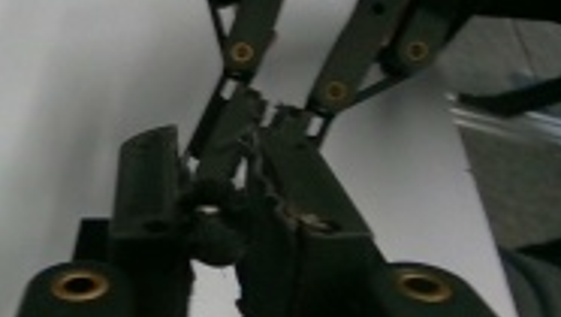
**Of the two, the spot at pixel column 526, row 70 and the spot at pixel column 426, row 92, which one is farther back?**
the spot at pixel column 526, row 70

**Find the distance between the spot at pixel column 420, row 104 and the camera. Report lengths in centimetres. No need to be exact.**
approx. 38 cm

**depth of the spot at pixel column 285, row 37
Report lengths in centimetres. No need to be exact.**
approx. 37 cm

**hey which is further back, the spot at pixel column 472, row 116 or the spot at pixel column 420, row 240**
the spot at pixel column 472, row 116

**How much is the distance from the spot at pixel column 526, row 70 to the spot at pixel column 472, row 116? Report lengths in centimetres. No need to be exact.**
approx. 23 cm

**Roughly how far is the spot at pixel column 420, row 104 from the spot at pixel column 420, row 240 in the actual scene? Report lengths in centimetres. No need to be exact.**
approx. 9 cm

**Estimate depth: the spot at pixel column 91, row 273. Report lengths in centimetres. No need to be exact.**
approx. 7 cm

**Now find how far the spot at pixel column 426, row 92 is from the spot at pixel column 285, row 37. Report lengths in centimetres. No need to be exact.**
approx. 8 cm

